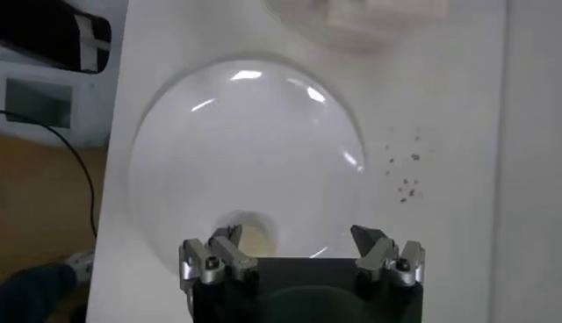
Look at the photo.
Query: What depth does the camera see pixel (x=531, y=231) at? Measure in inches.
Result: 17.3 inches
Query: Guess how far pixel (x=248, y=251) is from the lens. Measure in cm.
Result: 39.5 centimetres
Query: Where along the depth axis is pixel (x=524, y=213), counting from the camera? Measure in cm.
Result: 45.4 centimetres
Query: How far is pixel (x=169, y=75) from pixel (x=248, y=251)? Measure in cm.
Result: 26.6 centimetres
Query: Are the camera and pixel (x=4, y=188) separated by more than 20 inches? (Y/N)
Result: Y
